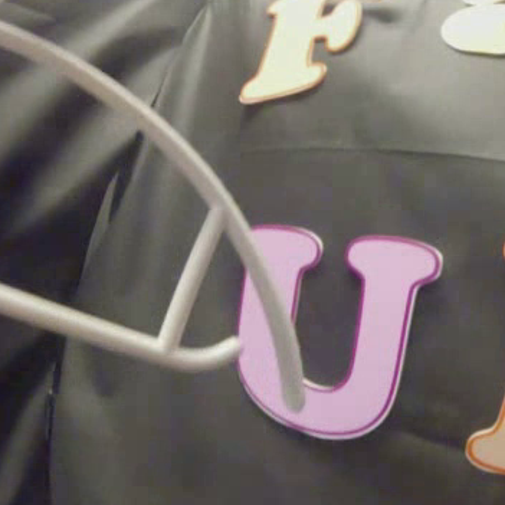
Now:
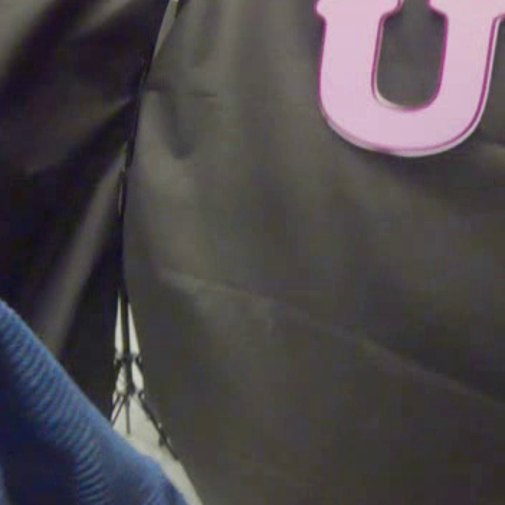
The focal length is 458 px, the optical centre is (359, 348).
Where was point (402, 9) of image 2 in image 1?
[320, 262]
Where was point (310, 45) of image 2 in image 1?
[231, 290]
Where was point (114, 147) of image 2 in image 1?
[40, 370]
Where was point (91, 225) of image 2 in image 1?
[20, 444]
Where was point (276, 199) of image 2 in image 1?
[193, 460]
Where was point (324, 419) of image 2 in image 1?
out of view
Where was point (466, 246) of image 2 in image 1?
out of view
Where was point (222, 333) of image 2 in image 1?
out of view
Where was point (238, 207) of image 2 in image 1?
[157, 460]
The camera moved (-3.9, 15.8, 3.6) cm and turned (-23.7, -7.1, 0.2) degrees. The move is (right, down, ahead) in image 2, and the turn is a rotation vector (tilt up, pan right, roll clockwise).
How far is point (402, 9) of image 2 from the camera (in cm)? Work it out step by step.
Match in image 1: (320, 262)
Lens distortion: too large to triangulate
Estimated depth ≈ 43.0 cm
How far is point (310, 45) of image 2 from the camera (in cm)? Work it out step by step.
Match in image 1: (231, 290)
Lens distortion: too large to triangulate
Estimated depth ≈ 50.2 cm
